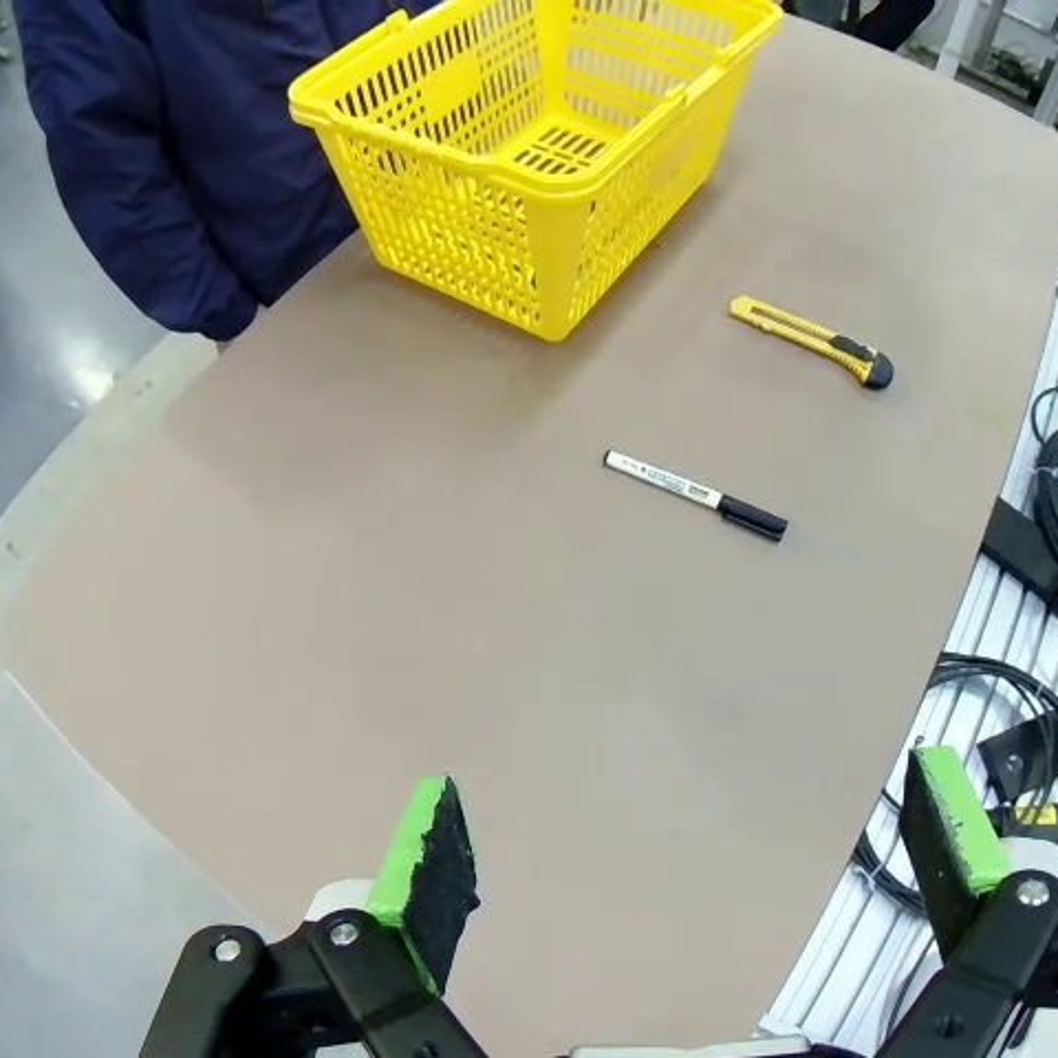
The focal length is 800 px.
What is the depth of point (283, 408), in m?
0.570
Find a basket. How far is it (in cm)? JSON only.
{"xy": [536, 135], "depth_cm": 73.6}
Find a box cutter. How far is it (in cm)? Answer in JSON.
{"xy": [810, 344], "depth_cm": 62.7}
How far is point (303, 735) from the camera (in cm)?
46.2
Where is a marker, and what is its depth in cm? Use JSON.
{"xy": [695, 494], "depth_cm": 55.4}
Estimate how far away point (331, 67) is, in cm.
48.9
